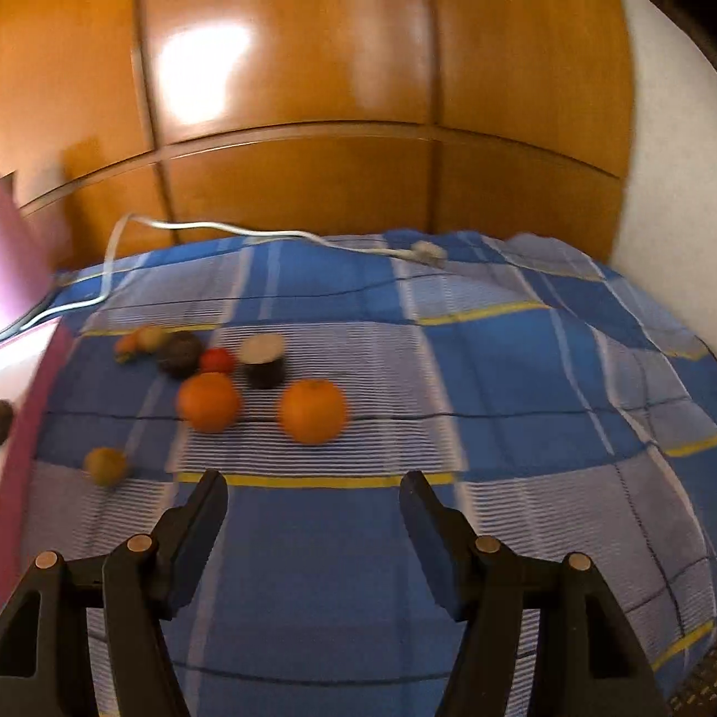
**Question:** Cutting the print down the middle and keeping only the right piece, would you still have most of the red fruit at (217, 359)?
Options: no | yes
**Answer:** no

**Question:** Would it be wrong to say the red fruit at (217, 359) is in the left half of the picture?
Options: no | yes
**Answer:** no

**Question:** After swapping the orange at (312, 409) with the small round yellow fruit at (103, 464), is the orange at (312, 409) on the right or left side of the small round yellow fruit at (103, 464), as seen by the camera?
Options: right | left
**Answer:** left

**Question:** Which way, right or left, is the wrong direction to pan the camera to centre the small round yellow fruit at (103, 464)?
Options: left | right
**Answer:** right

